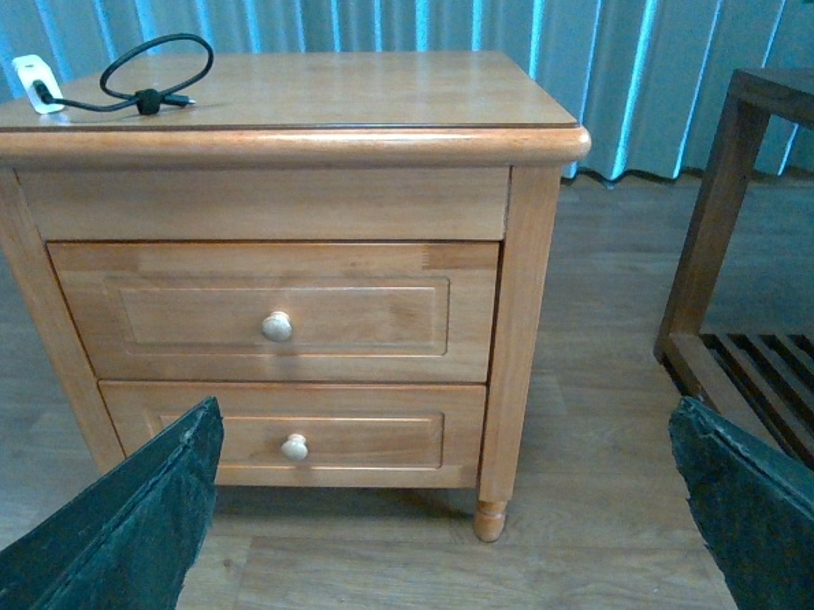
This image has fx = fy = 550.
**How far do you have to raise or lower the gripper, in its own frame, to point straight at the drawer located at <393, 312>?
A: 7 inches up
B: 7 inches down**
B

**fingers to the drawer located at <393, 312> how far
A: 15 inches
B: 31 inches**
A

